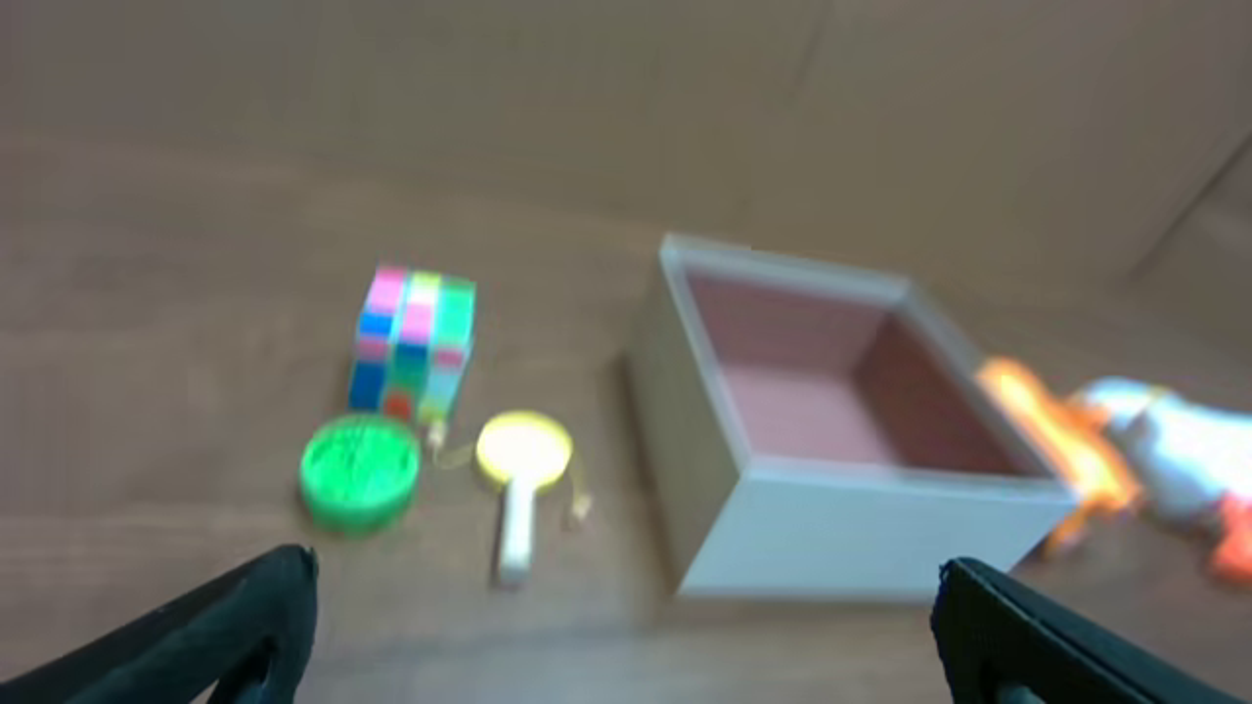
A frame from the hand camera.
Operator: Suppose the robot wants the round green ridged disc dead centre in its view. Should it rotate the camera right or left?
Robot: left
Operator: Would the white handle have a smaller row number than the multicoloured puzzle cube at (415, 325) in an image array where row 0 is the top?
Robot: no
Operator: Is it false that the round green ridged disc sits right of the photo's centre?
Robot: yes
